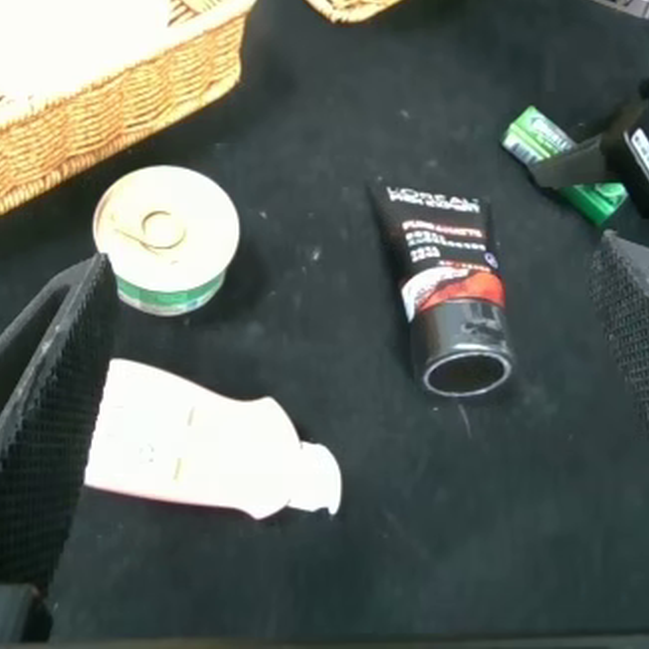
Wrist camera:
After the tube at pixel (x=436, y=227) and the bottle at pixel (x=192, y=448) trade places, the tube ends up on which side of where it started in the image, right or left?
Answer:
Left.
Held up as a printed transparency and seen from its reverse side, which side of the bottle at pixel (x=192, y=448) would the tube be on, right or left?
Answer:
Left.
